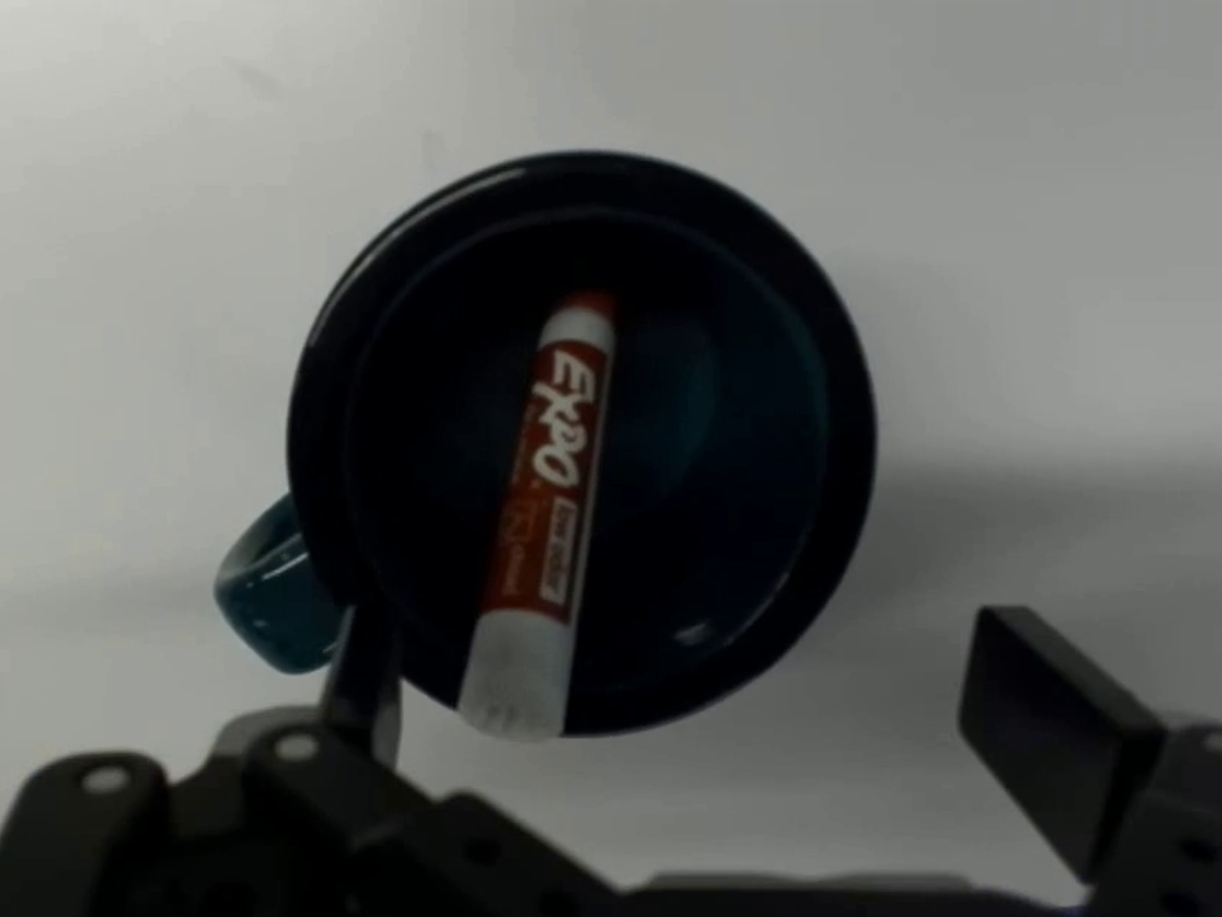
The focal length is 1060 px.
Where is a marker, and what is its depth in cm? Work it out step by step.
Location: (549, 486)
Opposite edges: (502, 507), (588, 521)
Apparent span = √((588 − 502)² + (521 − 507)²) = 87 px
True span ≈ 1.6 cm
Distance = focal length × true span / apparent span = 1060 × 1.6 / 87 = 19.5 cm
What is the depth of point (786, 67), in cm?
24.9
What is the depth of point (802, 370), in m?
0.184
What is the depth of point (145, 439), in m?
0.274
